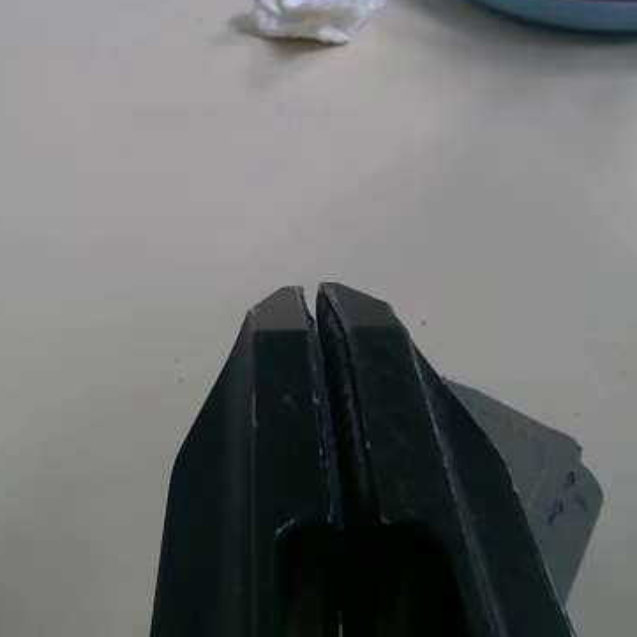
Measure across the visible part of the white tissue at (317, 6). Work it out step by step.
Actual span ≈ 6.6 cm
Opposite edges: (255, 6), (380, 8)
Span in pixels = √((380 - 255)² + (8 - 6)²) = 125 px
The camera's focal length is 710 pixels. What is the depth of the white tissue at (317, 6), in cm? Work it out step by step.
Depth = focal length · actual span / span in pixels = 710 · 6.6 / 125 = 37.5 cm
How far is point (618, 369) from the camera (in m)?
0.212
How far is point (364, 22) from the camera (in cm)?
37.4
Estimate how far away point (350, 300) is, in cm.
8.3
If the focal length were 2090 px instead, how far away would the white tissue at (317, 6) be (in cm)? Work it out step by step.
Depth = focal length · actual span / span in pixels = 2090 · 6.6 / 125 = 110.4 cm
